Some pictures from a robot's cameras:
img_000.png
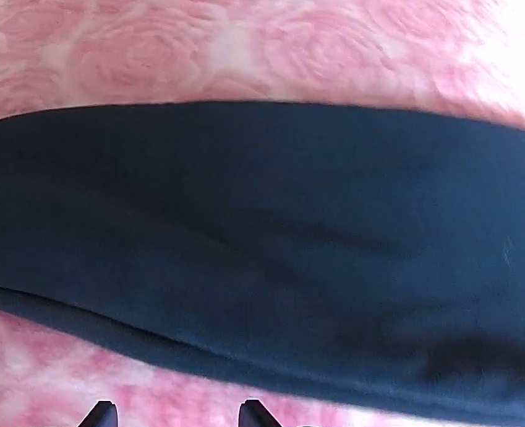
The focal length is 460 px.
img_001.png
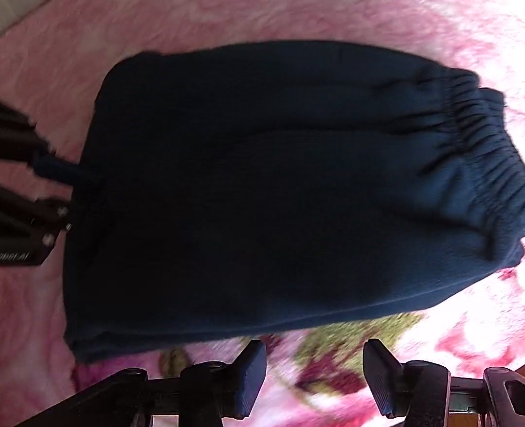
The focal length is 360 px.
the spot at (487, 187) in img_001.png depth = 18.1 cm
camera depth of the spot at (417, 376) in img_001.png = 8.2 cm
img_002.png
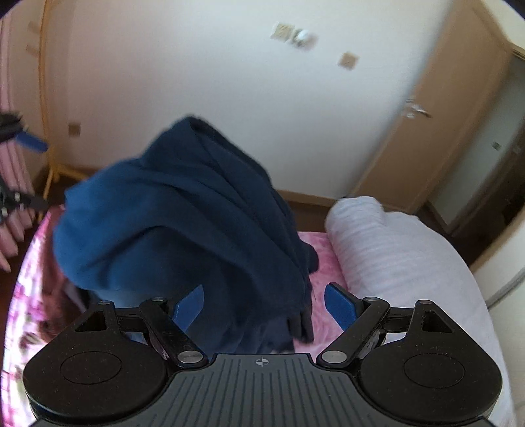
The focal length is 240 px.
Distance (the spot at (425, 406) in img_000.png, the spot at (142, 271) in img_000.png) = 15.9 cm
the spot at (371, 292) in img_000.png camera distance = 23.4 cm
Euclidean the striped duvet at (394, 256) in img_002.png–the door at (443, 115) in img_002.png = 150.4 cm
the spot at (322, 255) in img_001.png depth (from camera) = 17.7 cm
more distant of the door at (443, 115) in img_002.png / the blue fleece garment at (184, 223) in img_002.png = the door
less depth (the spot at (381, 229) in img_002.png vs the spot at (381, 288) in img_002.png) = the spot at (381, 288) in img_002.png
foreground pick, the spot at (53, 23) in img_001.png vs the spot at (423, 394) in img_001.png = the spot at (423, 394) in img_001.png
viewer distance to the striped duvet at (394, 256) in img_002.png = 55.5 cm
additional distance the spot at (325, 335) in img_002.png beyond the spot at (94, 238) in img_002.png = 24.1 cm
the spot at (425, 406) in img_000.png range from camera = 20.6 cm
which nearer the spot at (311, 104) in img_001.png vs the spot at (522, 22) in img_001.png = the spot at (311, 104) in img_001.png
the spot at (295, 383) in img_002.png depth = 4.8 cm
